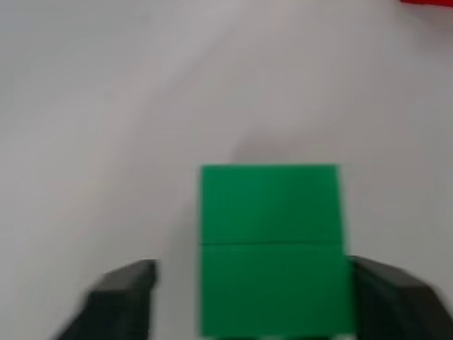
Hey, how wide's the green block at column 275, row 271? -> Looks like 3.1cm.
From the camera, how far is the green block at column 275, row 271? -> The green block at column 275, row 271 sits about 9.3cm away.
